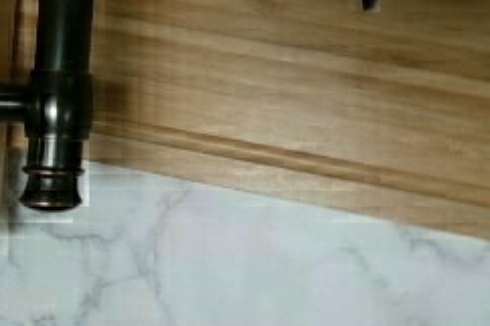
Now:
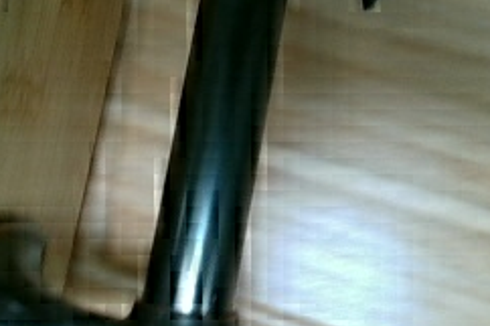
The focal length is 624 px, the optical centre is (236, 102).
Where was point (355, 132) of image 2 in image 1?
out of view
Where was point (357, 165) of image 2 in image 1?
out of view
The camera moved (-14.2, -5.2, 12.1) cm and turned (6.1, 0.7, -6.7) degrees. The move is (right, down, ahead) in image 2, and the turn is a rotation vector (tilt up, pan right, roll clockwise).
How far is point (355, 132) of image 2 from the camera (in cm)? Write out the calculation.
Same point in image 1: out of view, so can't triangulate
Depth ≈ 21.8 cm
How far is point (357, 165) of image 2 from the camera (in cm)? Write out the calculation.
Same point in image 1: out of view, so can't triangulate
Depth ≈ 21.7 cm
